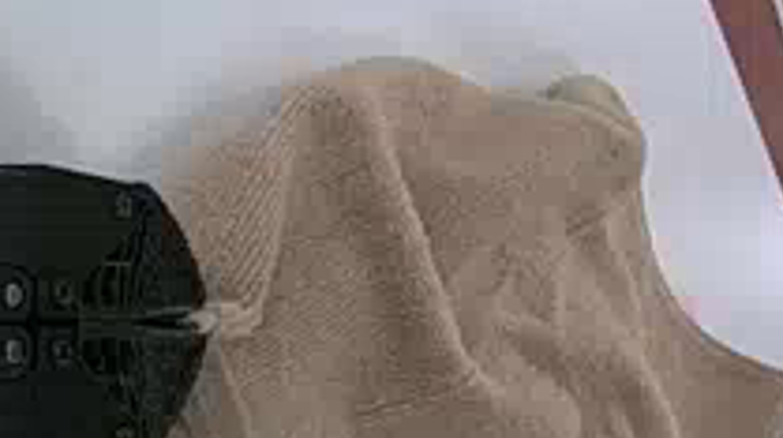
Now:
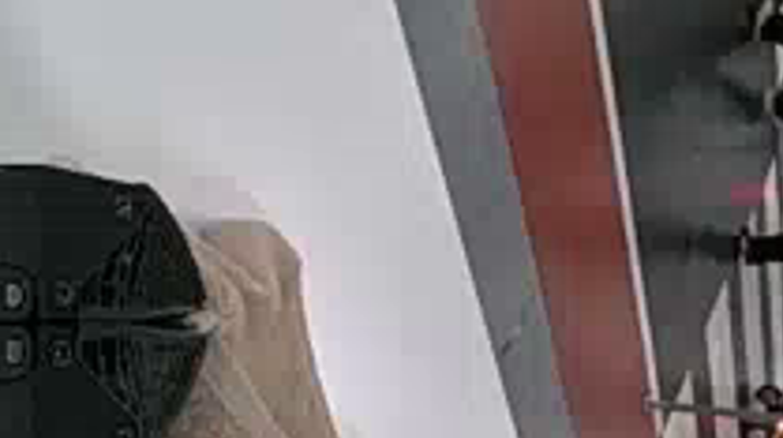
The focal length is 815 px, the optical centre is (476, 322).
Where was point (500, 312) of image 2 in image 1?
hidden
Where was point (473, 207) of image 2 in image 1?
hidden
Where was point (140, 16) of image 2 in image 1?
out of view
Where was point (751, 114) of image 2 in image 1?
out of view
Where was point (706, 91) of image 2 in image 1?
out of view
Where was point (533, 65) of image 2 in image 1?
out of view
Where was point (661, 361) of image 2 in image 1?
out of view
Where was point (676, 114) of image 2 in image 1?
out of view
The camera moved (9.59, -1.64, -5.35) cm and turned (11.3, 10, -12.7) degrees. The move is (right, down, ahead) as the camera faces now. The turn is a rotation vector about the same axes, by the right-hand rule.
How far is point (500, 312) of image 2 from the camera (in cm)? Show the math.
Same point in image 1: hidden, so can't triangulate
Depth ≈ 242.2 cm
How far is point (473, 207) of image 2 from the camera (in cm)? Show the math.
Same point in image 1: hidden, so can't triangulate
Depth ≈ 225.3 cm
